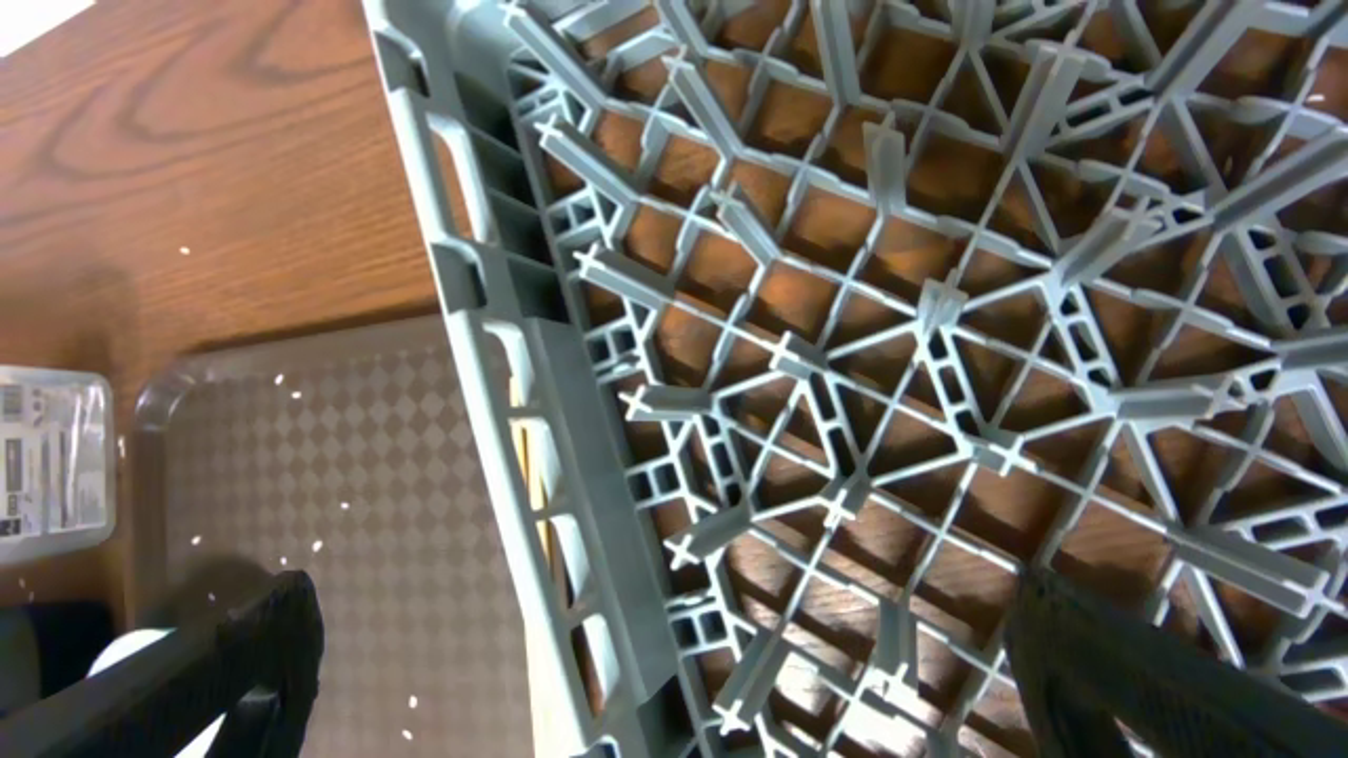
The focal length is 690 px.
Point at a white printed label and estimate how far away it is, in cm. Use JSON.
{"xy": [43, 453], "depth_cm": 40.7}
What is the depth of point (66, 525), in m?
0.413
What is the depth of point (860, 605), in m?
0.286
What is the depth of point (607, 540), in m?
0.282
